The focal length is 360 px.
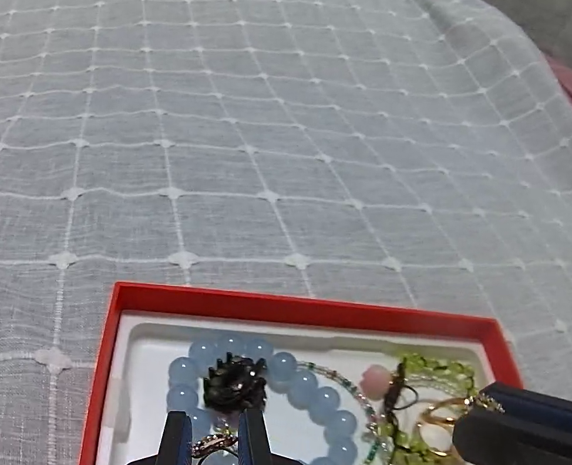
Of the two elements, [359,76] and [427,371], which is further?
[359,76]

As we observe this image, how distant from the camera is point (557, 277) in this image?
0.35 meters

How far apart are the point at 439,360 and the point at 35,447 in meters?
0.18

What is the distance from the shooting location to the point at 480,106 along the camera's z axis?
0.60 m

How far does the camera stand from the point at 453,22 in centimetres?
66.2

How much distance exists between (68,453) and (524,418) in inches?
6.85

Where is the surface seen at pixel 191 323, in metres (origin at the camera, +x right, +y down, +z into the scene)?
(-0.038, 0.036, 0.165)

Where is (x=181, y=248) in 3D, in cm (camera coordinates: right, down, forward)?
(-6.3, 0.9, 25.5)

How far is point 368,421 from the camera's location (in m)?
0.15

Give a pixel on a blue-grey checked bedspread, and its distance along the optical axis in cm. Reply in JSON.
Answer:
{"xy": [101, 144], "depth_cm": 33.2}

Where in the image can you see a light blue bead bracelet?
(329, 410)

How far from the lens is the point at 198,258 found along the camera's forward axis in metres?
0.25

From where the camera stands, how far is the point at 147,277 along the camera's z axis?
0.23m

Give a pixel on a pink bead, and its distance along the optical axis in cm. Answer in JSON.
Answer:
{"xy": [375, 378], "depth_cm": 16.8}

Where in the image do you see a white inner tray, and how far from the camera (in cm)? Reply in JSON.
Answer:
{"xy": [155, 335], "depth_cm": 15.9}

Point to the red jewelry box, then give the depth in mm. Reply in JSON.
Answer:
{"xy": [496, 338], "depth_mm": 188}

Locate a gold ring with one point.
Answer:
(440, 418)

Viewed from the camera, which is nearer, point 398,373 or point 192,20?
point 398,373

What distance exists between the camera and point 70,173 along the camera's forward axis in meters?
0.29

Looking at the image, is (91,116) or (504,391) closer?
(504,391)

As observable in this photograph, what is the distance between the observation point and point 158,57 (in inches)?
20.75

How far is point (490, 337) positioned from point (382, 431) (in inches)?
3.15

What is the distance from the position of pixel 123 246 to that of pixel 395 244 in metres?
0.19
